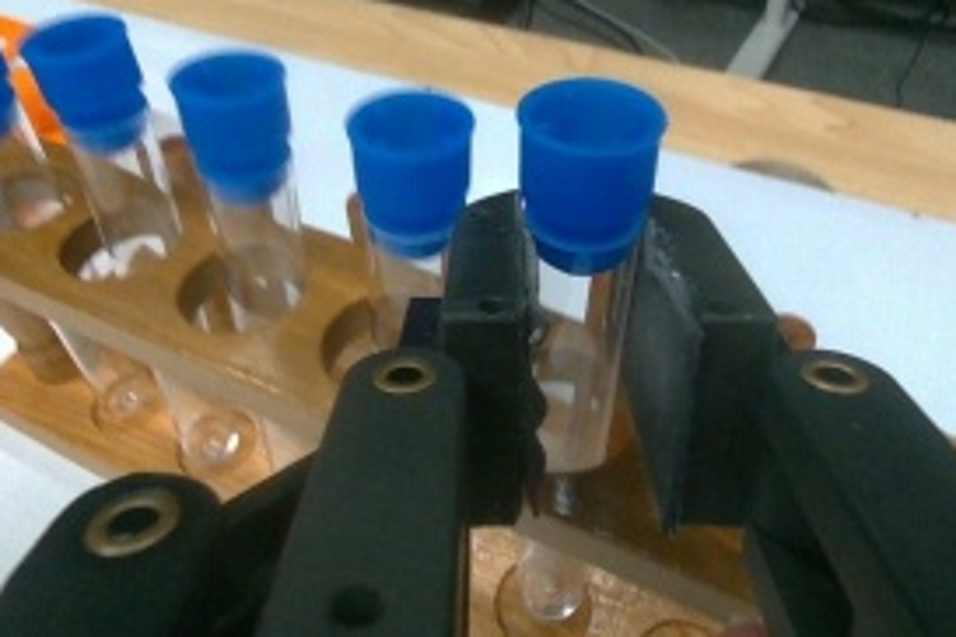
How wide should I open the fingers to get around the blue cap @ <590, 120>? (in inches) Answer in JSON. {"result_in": 0.5}
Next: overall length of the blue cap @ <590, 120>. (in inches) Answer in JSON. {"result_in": 0.7}
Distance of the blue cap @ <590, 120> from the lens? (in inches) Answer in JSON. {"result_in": 2.9}
